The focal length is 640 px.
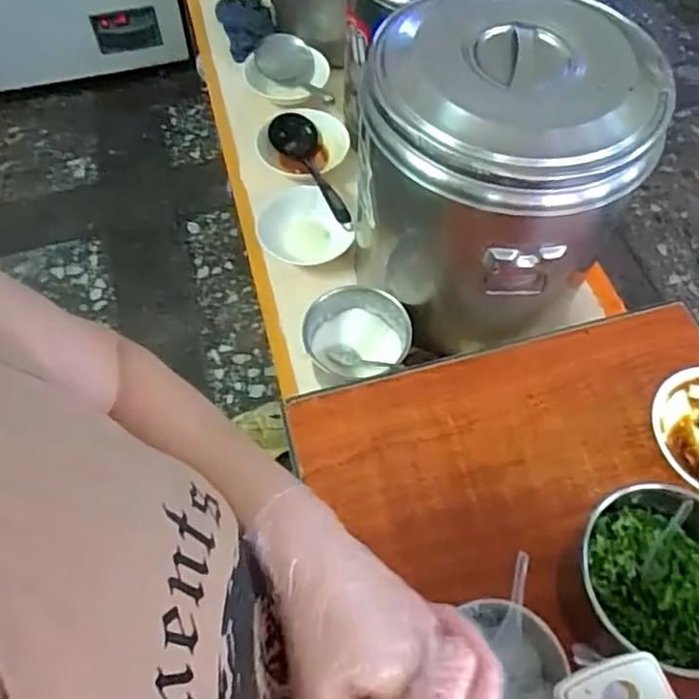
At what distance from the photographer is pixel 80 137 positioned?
2083 mm

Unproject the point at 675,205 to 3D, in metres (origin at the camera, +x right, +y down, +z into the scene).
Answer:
(1.015, -0.448, 1.936)

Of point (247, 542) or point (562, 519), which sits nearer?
point (247, 542)

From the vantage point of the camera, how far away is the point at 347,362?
3.247 ft

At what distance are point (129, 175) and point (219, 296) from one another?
605 mm

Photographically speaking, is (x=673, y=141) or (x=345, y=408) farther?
(x=673, y=141)

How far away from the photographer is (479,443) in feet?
2.694

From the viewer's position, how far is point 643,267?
6.241 ft

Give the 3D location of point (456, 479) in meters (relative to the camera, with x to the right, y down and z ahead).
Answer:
(0.135, 0.163, 0.804)

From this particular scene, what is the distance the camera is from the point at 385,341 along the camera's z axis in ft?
3.254

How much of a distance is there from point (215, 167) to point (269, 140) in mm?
895

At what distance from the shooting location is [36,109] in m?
2.083

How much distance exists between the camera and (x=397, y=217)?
1015mm

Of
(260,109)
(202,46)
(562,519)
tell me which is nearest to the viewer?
(562,519)

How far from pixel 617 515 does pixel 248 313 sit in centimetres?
123.8

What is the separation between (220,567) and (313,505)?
70 mm

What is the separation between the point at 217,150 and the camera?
200.6cm

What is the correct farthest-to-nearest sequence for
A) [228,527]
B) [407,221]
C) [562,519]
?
[407,221] → [562,519] → [228,527]

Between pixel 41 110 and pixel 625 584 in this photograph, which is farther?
pixel 41 110

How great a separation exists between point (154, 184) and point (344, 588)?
193.2 centimetres

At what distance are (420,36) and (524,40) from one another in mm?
134

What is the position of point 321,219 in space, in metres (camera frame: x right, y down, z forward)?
(-0.049, -0.231, 1.115)

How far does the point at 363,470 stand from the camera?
818 millimetres
